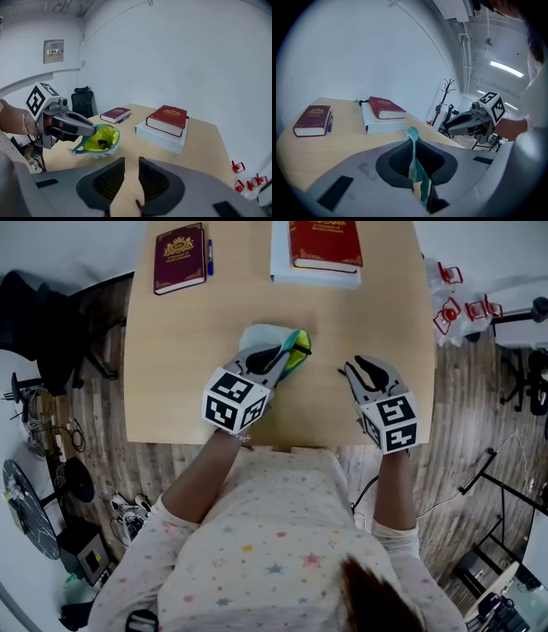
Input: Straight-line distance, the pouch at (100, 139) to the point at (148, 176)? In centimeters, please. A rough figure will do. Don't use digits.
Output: sixteen centimetres
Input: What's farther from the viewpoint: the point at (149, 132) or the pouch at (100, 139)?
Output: the point at (149, 132)
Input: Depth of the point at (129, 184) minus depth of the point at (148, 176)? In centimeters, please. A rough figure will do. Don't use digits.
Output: ten centimetres
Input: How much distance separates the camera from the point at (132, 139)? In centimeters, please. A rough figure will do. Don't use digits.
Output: thirty-nine centimetres
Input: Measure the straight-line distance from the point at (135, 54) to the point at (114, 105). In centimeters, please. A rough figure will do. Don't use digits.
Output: eighty-one centimetres
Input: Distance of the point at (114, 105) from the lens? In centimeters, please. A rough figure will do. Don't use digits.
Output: one hundred twenty-nine centimetres
